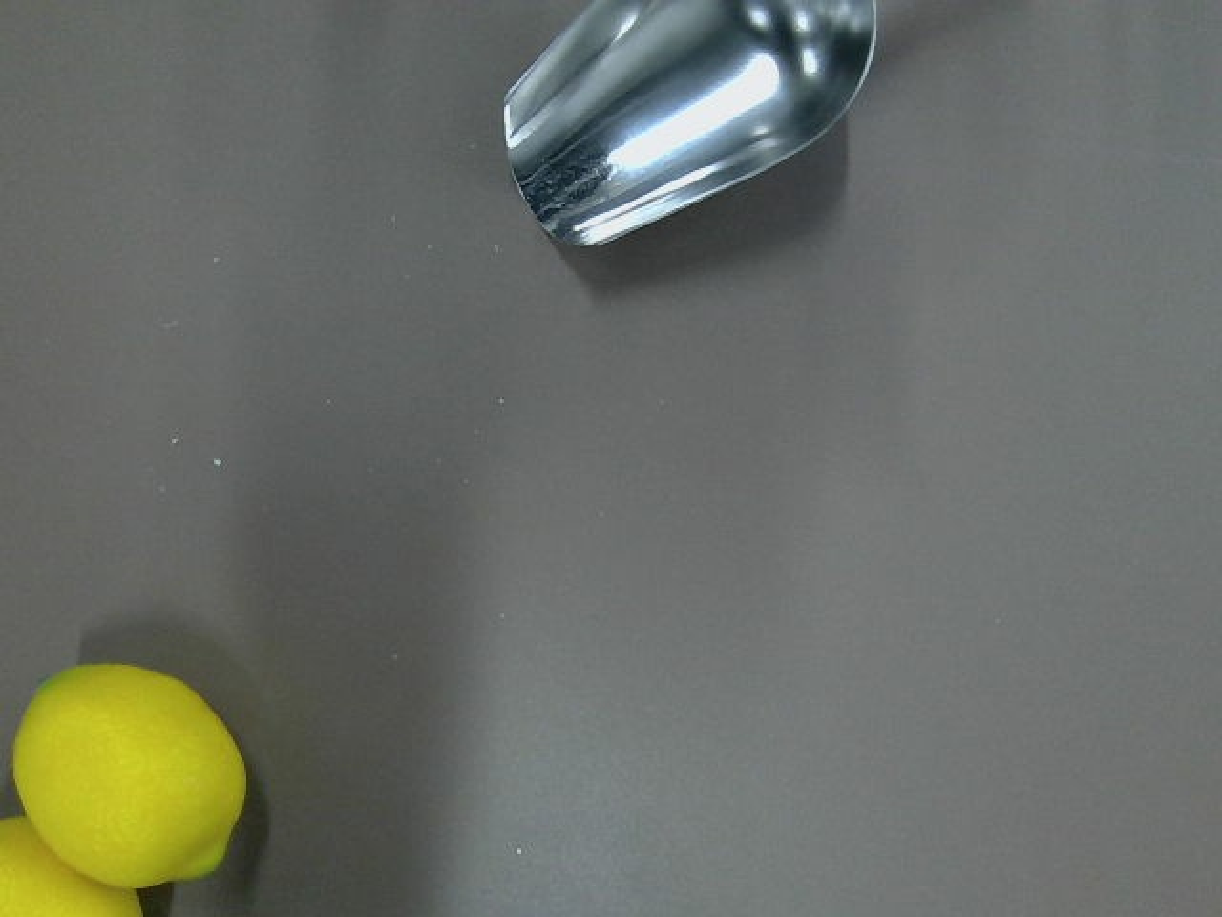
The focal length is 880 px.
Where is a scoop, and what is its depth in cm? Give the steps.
Position in the image: (655, 104)
Edge pixels: (505, 122), (833, 122)
Apparent size = 833 - 505 = 328 px
Physical size ≈ 12.4 cm
Depth = focal length × physical size / apparent size = 880 × 12.4 / 328 = 33.3 cm
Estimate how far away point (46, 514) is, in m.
0.36
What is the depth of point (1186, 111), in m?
0.35
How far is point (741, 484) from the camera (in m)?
0.35
